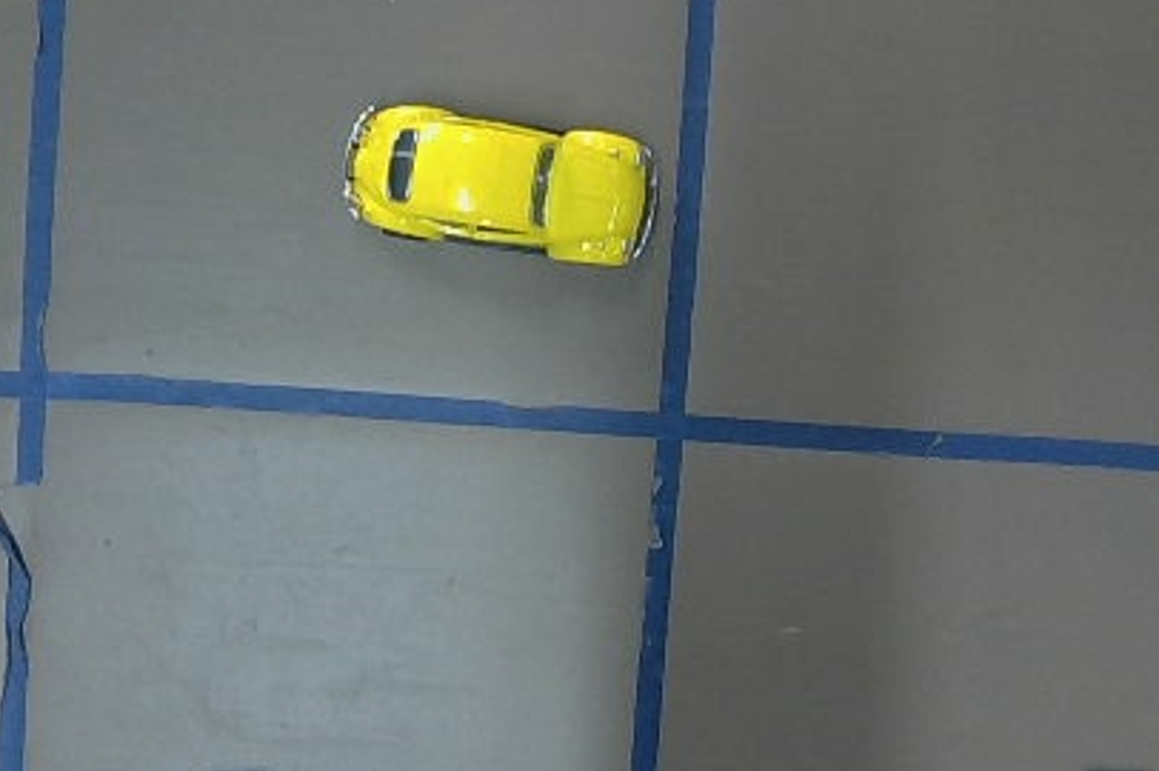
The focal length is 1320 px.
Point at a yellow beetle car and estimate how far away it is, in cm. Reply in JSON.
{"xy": [429, 169], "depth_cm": 47.5}
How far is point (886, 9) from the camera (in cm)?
50.4
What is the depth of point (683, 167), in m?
0.505
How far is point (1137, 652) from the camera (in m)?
0.510
